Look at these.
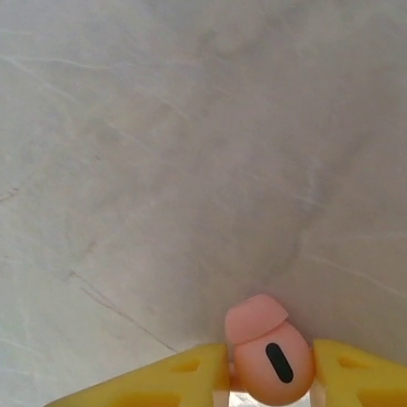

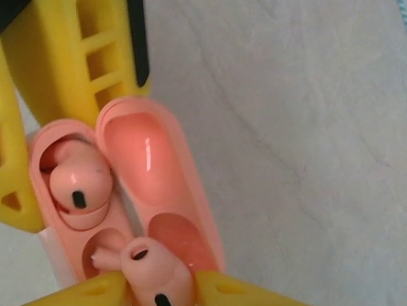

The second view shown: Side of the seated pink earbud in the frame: left.
